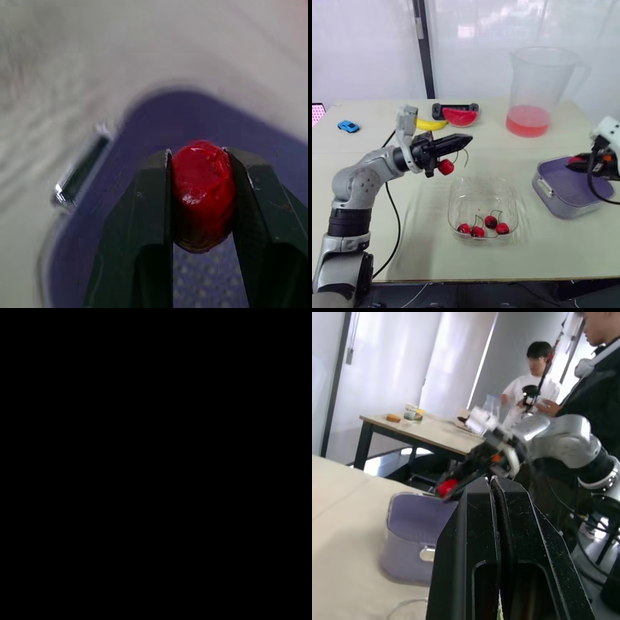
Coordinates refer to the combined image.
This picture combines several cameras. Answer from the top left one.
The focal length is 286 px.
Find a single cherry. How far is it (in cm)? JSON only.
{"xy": [202, 193], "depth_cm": 7.4}
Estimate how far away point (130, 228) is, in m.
0.061
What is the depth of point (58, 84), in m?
0.238
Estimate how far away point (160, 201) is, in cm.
6.5
